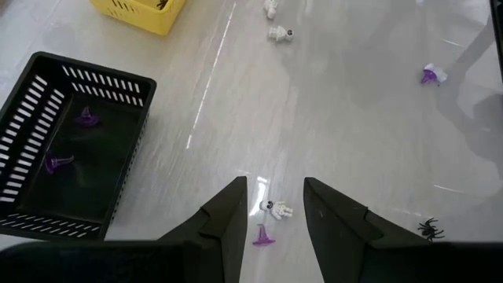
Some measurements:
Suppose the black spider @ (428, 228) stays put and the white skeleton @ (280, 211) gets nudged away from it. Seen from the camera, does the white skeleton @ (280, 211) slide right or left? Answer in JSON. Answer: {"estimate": "left"}
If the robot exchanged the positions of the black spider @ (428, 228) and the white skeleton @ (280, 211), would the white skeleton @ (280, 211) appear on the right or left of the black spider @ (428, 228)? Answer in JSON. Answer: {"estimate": "right"}
